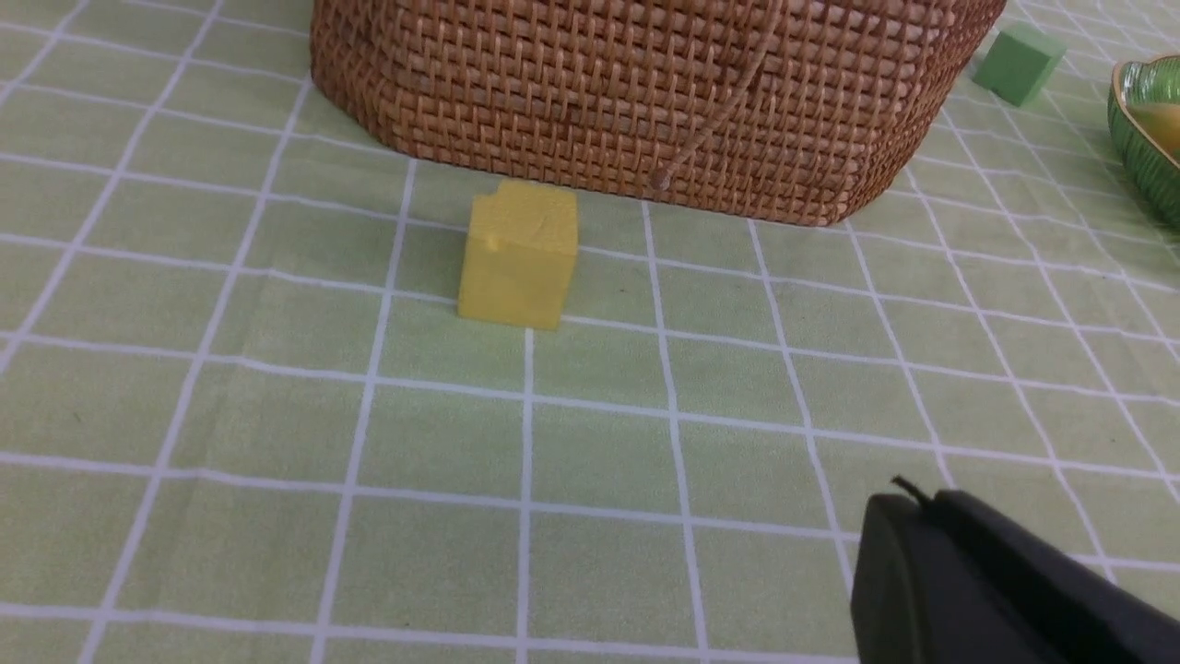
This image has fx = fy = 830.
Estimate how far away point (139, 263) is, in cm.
26.0
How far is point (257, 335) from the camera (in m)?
0.253
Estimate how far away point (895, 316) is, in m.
0.365
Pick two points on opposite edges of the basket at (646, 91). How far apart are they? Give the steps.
Actual size ≈ 24.6 cm
Opposite edges: (346, 113), (937, 113)
Size in the image = 937 - 346 = 591 px
